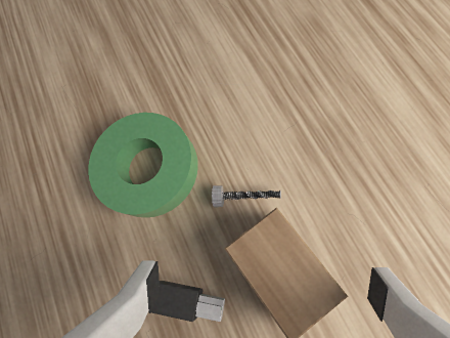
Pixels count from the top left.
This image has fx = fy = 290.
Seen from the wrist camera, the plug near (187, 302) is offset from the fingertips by 1.7 in left.
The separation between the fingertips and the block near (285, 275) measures 0.5 in.
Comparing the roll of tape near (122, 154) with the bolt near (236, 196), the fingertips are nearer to the bolt.
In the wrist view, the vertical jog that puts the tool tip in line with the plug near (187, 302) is 1.2 in down.
